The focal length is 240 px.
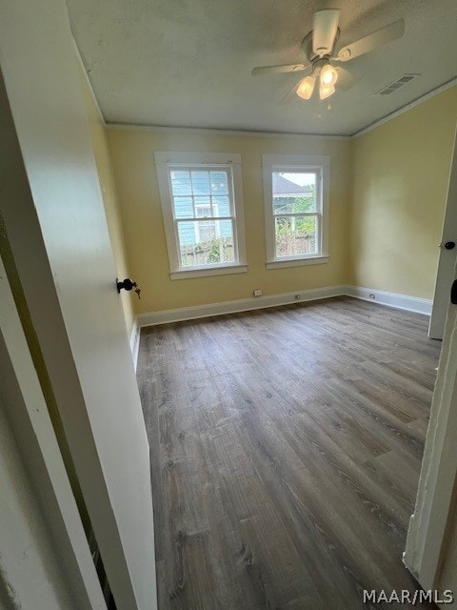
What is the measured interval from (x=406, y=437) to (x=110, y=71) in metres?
3.42

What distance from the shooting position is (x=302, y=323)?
321 centimetres

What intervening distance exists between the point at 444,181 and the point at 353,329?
1.96 m

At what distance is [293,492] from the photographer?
3.66 feet

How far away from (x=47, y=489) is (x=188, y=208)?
3508 mm

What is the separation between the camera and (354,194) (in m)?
3.99

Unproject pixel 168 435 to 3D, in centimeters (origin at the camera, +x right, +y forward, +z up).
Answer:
(-37, 151, -80)

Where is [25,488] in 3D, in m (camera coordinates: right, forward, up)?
(-0.26, 0.31, -0.23)

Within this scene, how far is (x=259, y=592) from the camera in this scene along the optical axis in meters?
0.81

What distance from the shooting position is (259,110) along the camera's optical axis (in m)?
2.85

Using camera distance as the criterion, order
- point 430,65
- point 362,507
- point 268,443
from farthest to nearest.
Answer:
1. point 430,65
2. point 268,443
3. point 362,507

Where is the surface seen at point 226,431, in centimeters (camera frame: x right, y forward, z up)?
(-1, 150, -78)

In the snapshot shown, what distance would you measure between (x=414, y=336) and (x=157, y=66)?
11.5 ft

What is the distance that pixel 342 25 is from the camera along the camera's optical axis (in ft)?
5.69

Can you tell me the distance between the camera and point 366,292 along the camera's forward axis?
4051mm

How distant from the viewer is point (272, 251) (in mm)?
3896

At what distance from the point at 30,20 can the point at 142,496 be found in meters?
1.28

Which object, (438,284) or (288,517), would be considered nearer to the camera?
(288,517)

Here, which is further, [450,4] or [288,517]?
[450,4]

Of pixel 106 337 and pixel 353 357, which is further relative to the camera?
pixel 353 357

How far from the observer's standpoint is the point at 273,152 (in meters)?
3.58

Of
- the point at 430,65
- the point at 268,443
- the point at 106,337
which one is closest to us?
the point at 106,337

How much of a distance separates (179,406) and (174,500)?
0.68 m
